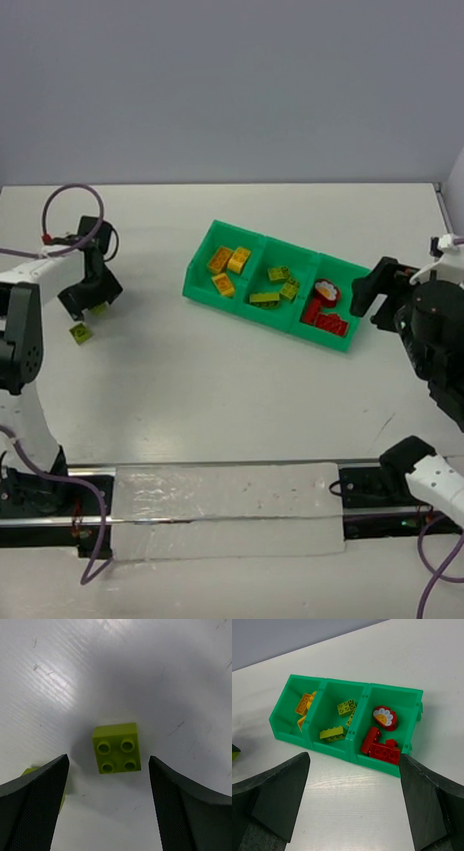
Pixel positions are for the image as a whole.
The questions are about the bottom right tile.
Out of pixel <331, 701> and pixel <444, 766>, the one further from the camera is pixel <331, 701>.
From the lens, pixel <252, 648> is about 71.0 cm away.
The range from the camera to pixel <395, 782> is 40.9 cm.
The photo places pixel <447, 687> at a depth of 43.4 cm.
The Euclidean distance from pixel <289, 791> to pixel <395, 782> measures 33.5 cm.
